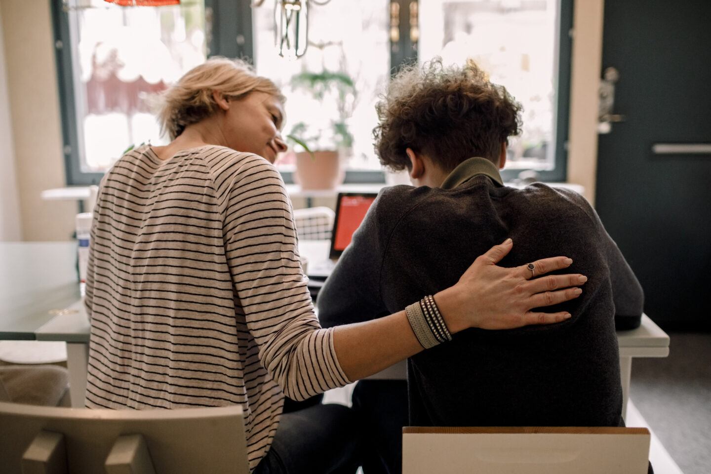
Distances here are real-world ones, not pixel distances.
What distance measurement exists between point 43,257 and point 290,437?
1516mm

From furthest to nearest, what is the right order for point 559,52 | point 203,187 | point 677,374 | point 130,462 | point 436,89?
point 559,52 → point 677,374 → point 436,89 → point 203,187 → point 130,462

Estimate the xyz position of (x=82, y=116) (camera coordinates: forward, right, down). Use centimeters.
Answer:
(374, -169, -75)

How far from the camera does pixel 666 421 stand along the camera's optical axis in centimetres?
242

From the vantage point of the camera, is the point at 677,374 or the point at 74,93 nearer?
the point at 677,374

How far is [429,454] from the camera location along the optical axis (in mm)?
787

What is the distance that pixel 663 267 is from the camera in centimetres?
352

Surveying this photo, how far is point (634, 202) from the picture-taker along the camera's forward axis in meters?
3.49

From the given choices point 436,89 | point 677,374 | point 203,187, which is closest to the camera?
point 203,187

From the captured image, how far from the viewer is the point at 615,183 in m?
3.49

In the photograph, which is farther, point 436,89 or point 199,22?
point 199,22

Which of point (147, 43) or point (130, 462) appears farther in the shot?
point (147, 43)

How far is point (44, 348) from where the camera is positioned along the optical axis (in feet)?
6.75

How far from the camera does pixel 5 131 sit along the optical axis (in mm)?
3566

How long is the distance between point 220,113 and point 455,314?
0.67m

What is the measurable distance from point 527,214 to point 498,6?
2.91 meters

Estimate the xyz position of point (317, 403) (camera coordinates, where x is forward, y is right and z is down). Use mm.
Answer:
(1696, -106, 467)

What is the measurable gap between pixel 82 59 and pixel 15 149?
68 cm

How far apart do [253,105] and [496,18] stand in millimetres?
2617

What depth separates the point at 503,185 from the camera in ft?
3.32

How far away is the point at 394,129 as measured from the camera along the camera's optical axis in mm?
1158

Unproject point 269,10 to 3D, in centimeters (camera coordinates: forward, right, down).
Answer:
(359, -51, -134)

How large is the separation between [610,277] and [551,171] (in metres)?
2.66
